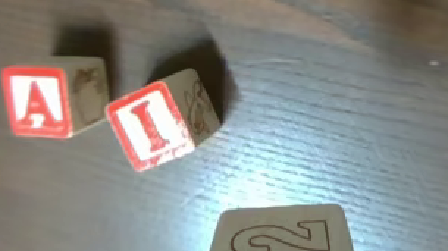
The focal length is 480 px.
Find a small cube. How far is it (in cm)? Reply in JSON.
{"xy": [162, 119], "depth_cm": 18.1}
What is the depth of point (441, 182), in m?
0.19
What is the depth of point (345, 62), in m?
0.19
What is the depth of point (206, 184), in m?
0.22
